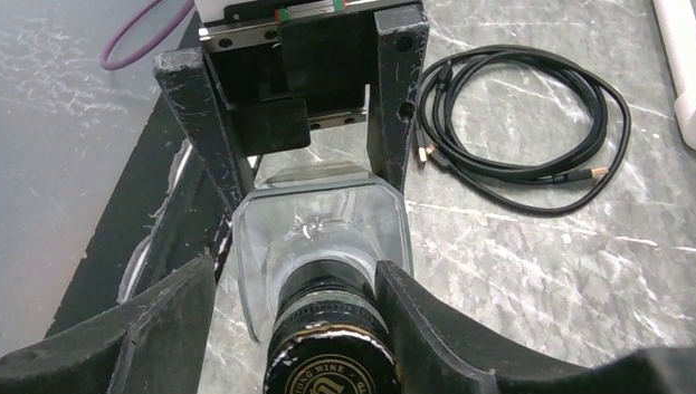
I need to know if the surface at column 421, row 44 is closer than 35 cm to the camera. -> Yes
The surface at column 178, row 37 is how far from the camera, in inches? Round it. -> Approx. 20 in
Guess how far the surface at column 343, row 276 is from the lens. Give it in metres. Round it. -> Approx. 0.13 m
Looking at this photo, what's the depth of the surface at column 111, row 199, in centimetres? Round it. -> Approx. 41 cm
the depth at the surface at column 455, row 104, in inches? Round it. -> Approx. 18 in
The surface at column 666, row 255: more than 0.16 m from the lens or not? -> Yes
